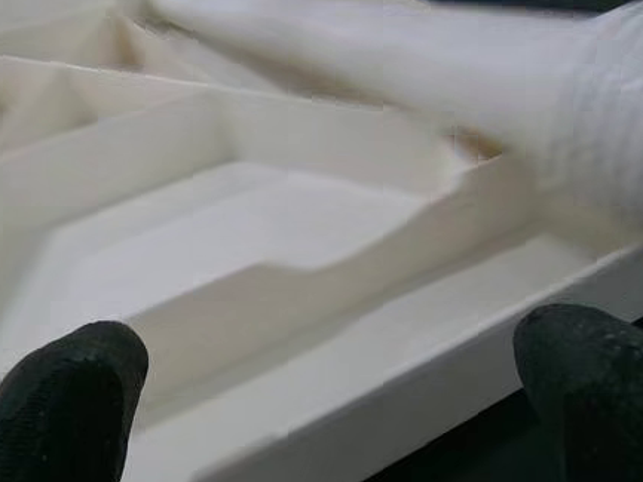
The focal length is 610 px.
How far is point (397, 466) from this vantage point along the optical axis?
151 millimetres

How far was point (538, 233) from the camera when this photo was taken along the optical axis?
0.200 meters

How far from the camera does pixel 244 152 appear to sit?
0.246m

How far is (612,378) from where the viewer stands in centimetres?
7.4

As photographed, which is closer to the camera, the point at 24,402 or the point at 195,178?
the point at 24,402

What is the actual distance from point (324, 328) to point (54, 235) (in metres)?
0.114

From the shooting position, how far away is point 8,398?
68 mm

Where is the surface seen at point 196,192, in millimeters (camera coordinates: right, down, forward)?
(-49, -19, 237)

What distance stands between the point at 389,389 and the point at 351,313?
5.3 cm

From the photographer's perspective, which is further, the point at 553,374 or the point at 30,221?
the point at 30,221

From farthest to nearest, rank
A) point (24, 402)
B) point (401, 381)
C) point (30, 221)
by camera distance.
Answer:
point (30, 221)
point (401, 381)
point (24, 402)

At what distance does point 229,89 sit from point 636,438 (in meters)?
0.196

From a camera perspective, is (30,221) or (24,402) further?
(30,221)

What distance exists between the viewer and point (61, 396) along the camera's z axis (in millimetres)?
70

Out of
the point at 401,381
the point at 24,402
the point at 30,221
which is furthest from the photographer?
the point at 30,221

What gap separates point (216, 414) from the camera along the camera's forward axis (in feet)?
0.517

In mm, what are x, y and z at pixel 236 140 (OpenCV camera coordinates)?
(-34, -40, 245)

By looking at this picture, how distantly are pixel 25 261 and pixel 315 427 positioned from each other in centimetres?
13.8

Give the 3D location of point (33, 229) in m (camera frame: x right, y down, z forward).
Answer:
(-0.107, -0.004, 0.221)

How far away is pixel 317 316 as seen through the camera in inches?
6.91

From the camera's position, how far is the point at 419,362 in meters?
0.129

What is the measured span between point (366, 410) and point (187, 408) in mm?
55

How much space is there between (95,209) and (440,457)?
0.514ft
